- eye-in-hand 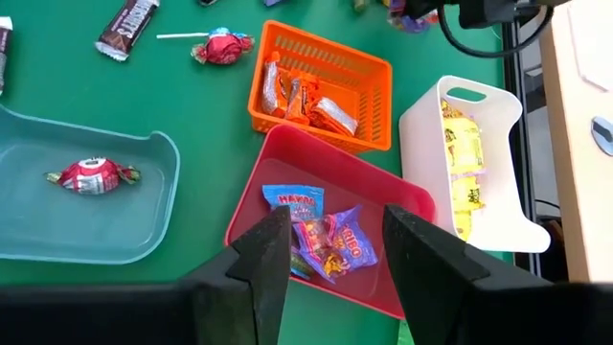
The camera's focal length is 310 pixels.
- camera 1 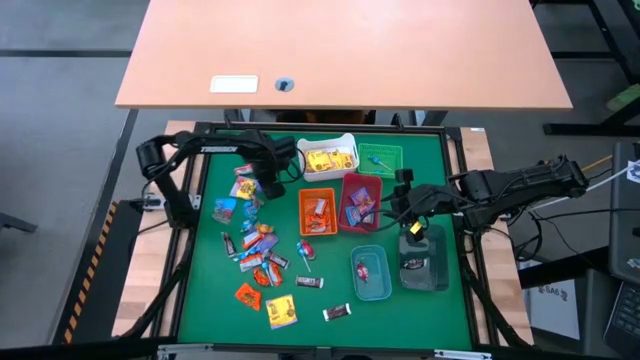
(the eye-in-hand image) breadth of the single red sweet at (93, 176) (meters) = 0.031
